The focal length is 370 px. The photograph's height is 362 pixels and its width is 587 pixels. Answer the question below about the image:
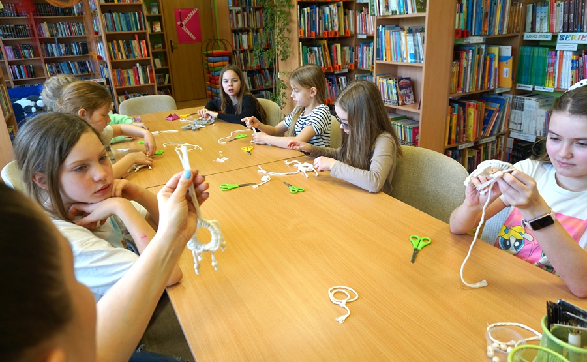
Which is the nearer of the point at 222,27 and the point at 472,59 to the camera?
the point at 472,59

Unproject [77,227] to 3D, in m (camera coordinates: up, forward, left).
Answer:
(-0.14, 1.13, 0.66)

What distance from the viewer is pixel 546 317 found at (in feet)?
2.28

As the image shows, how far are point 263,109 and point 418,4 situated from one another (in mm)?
1476

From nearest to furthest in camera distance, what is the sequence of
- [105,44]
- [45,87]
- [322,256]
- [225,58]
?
[322,256] → [45,87] → [105,44] → [225,58]

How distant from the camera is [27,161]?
1.16 m

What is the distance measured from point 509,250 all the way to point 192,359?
1.49m

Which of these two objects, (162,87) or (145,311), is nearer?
(145,311)

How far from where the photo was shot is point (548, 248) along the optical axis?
2.99 feet

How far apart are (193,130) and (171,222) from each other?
2.07 m

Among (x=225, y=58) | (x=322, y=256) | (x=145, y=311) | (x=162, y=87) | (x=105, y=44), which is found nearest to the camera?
(x=145, y=311)

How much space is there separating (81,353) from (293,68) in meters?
4.16

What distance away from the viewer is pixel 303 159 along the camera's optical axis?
6.66 ft

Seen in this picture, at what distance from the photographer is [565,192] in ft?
3.94

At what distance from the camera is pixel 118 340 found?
68 cm

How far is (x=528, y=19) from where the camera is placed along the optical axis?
124 inches

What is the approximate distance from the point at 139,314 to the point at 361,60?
422cm

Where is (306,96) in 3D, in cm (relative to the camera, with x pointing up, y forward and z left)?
(58, 251, -9)

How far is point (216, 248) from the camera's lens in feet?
2.72

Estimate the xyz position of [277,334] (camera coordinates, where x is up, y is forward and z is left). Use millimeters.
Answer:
(-345, 833, 36)

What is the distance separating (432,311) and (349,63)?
13.2ft

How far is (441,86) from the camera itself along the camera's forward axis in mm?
2953

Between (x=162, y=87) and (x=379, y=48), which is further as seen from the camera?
(x=162, y=87)
